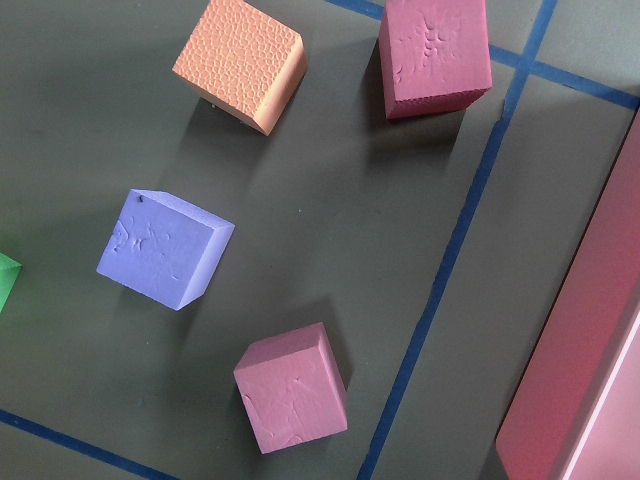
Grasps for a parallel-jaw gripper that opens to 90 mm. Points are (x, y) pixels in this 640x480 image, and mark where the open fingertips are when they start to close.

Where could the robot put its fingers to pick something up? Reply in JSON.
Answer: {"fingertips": [[234, 389], [350, 356]]}

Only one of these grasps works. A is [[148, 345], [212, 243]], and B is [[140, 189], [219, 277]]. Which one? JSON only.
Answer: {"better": "B", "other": "finger_hits_object"}

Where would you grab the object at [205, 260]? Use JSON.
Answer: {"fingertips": [[120, 208], [225, 277]]}

